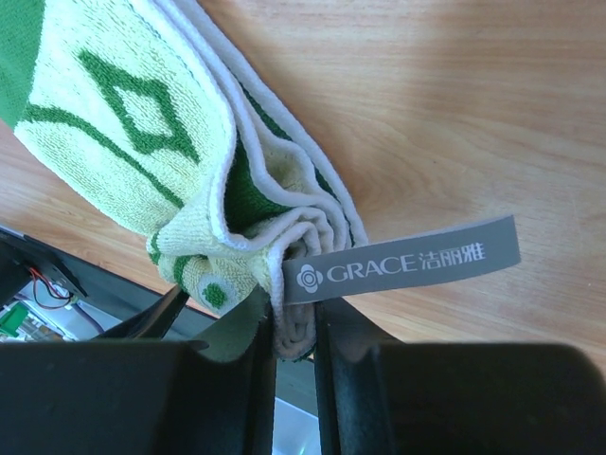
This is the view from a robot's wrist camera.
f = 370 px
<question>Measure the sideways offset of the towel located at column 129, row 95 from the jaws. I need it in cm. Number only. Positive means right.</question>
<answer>-5</answer>
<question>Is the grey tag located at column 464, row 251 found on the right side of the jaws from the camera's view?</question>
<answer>Yep</answer>
